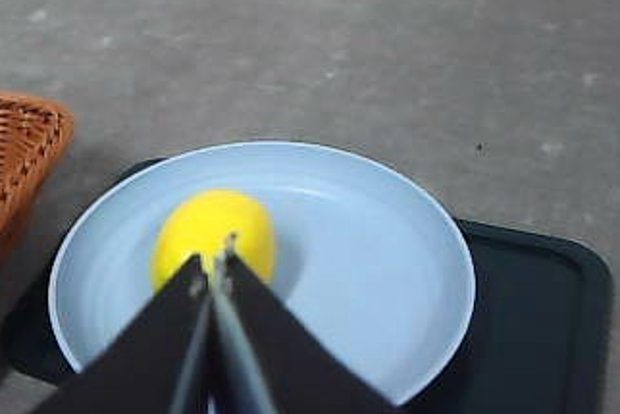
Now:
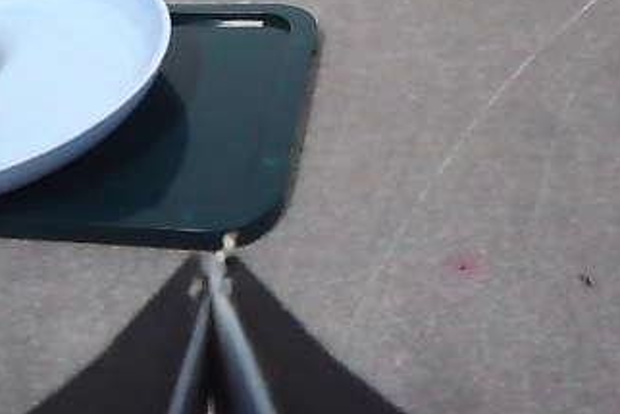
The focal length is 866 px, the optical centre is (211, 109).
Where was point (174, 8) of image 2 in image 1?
[460, 224]
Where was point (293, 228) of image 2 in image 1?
out of view
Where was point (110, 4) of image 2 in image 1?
[406, 222]
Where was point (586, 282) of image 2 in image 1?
out of view
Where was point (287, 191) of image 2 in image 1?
out of view
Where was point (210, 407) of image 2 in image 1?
on the gripper
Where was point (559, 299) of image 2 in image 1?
out of view
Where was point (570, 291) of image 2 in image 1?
out of view
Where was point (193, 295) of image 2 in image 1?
on the gripper
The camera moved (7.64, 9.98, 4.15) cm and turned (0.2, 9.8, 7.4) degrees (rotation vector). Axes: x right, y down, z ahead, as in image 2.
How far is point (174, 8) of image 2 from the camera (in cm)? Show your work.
In image 1: (460, 224)
Lens distortion: small
Corrected for the turn = (460, 224) rotated by (-0.2, -9.8, -7.4) degrees = (318, 201)
Disparity in y = 201 - 8 = 193 px
Pixels from centre = 201 - 109 = 92 px
Depth = (focal length × move down - pixels from centre × move ahead) / disparity = (866 × 9.98 - 92 × 4.15) / 193 = (8642.68 - 381.8) / 193 = 8260.88 / 193 = 42.8 cm
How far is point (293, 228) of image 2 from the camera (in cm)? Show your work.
In image 1: out of view, so can't triangulate
Estimated depth ≈ 30.7 cm
